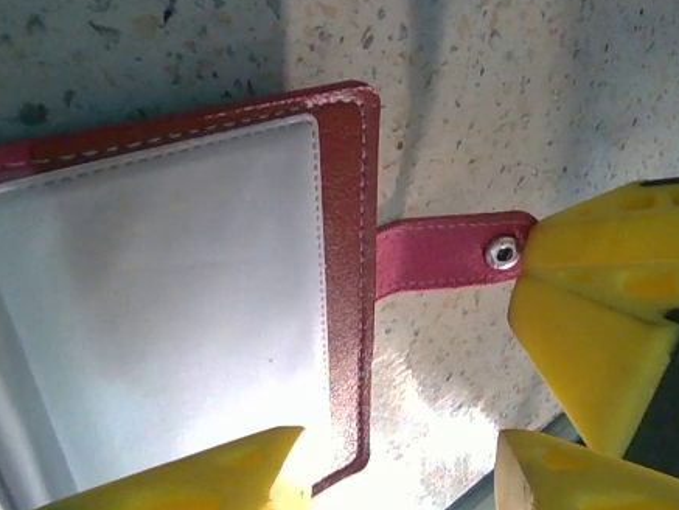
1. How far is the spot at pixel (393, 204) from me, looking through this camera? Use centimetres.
about 14.7cm
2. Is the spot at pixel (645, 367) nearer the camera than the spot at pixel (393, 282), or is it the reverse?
the spot at pixel (645, 367)
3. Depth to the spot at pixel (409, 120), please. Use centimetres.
about 13.8cm
